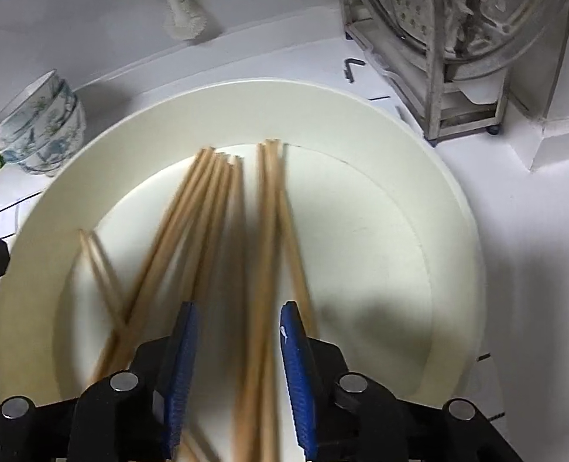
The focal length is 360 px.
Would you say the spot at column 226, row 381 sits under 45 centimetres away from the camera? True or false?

True.

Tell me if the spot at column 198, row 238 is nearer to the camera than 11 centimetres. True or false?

False.

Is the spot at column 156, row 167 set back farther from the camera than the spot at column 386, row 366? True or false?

True.

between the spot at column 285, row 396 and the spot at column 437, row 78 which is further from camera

The spot at column 437, row 78.

